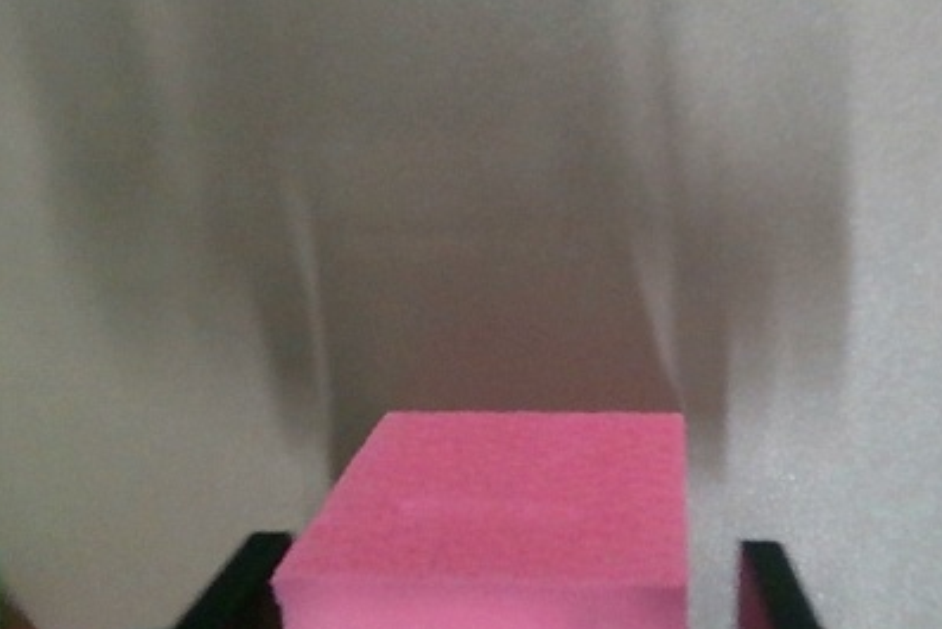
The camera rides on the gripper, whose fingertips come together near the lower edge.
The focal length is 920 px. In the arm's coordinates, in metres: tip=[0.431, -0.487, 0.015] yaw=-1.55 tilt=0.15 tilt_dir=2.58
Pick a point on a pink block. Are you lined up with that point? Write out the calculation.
Pink block: pixel (485, 587)
Spot straight below the gripper: (516, 602)
Offset right in the image ≈ 0.002 m
Offset up in the image ≈ 0.027 m
Image right, in the arm's axes = (cos(yaw), sin(yaw)) = (cos(-1.55), sin(-1.55)) = (0.021, -1.000)
Image up, in the arm's axes = (-sin(yaw), cos(yaw)) = (1.000, 0.021)
Move = offset right × image right + offset up × image up = 0.002 × (0.021, -1.000) + 0.027 × (1.000, 0.021) = (0.027, -0.001) m
New position = tip + move = (0.431, -0.487) + (0.027, -0.001) = (0.458, -0.488) m
Length of the move = √(0.027² + (-0.001)²) = 0.027 m
Lined up (within 0.02 m)? 0.027 ≥ 0.02, so no
